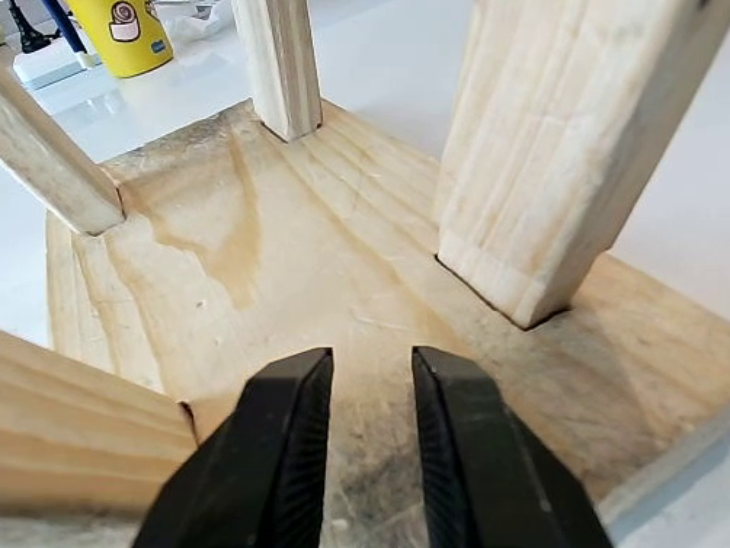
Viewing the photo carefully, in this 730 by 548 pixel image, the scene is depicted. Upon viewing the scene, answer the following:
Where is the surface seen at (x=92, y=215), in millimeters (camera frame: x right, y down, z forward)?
(-113, -23, 189)

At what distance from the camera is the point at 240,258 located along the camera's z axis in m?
0.161

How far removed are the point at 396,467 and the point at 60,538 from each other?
0.060 m

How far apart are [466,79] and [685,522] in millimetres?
111

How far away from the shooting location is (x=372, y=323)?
125 mm

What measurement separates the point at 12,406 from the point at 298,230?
111 millimetres

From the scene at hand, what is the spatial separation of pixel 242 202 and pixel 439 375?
0.134 meters

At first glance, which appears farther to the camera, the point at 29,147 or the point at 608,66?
the point at 29,147

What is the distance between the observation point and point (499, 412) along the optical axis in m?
0.068

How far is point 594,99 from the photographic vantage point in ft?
0.267

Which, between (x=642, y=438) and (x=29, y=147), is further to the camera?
(x=29, y=147)

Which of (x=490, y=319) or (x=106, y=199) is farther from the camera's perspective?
(x=106, y=199)

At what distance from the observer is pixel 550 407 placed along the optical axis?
3.70 inches

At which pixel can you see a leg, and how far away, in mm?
(576, 112), 85 mm

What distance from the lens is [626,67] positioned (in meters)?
0.076

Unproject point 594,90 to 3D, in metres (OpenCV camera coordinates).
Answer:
(0.040, -0.031, 0.081)

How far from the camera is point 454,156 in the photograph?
11.8cm

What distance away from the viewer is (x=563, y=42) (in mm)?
83
